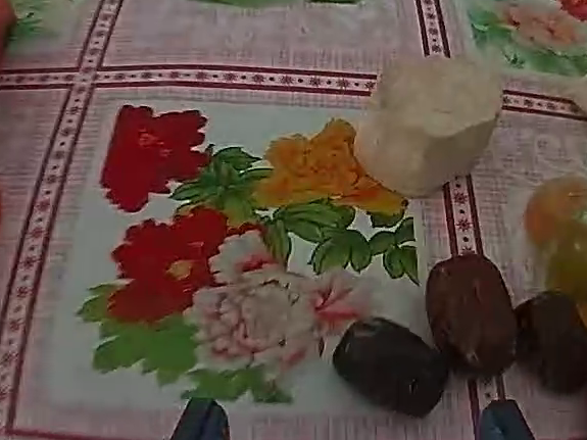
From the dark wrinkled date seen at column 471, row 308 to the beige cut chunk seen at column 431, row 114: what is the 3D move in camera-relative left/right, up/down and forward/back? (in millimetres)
7 mm to the left, 50 mm up, 15 mm forward
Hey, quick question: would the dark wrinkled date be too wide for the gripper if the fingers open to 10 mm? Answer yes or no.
yes
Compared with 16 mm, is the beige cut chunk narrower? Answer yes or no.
no
